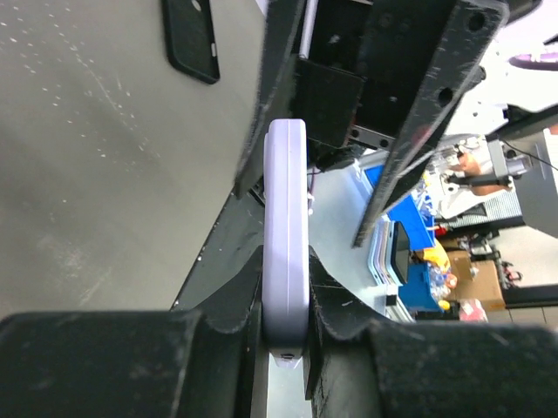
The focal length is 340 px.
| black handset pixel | (190,39) |
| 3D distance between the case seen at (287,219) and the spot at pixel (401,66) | 5 in |
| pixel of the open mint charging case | not in the image |
